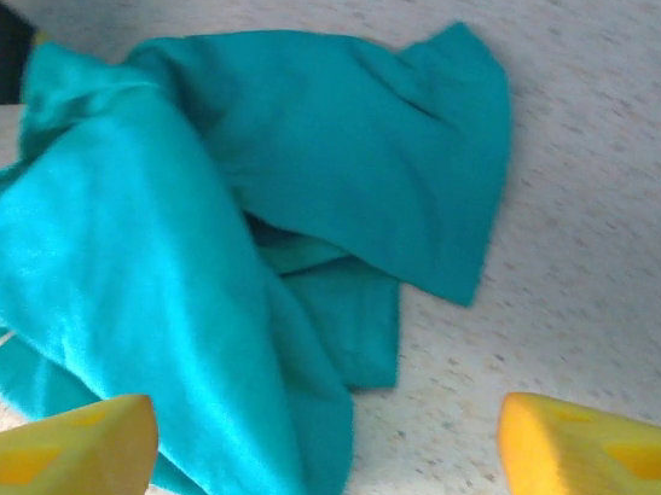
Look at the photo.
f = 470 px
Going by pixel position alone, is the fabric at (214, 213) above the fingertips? yes
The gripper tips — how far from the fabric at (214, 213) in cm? 11.8 centimetres
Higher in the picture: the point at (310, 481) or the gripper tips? the gripper tips
